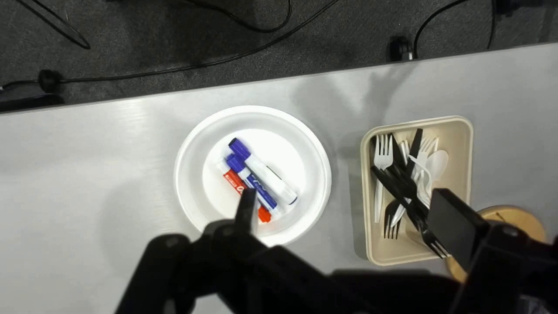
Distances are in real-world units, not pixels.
Q1. need distance the point at [300, 22] to the point at [10, 68]
A1. Roughly 101.5 cm

Q2. What's the straight distance from the point at [410, 158] over to the point at [301, 167]?
A2. Roughly 15.6 cm

Q3. From the camera, how far is the point at [300, 22]?
A3. Roughly 109.6 cm

